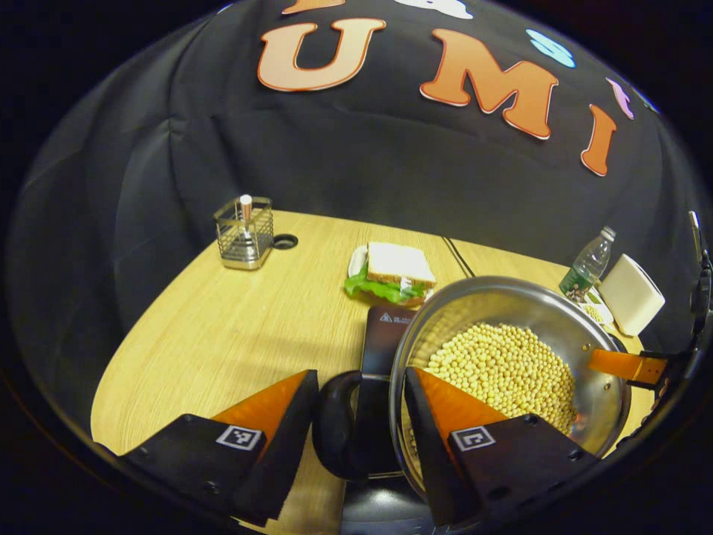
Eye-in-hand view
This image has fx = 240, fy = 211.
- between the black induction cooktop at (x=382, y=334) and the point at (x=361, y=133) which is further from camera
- the point at (x=361, y=133)
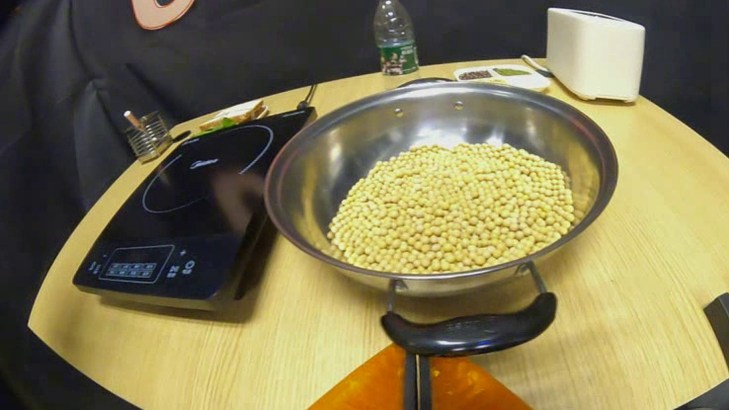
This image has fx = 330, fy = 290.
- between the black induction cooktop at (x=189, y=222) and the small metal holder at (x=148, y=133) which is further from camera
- the small metal holder
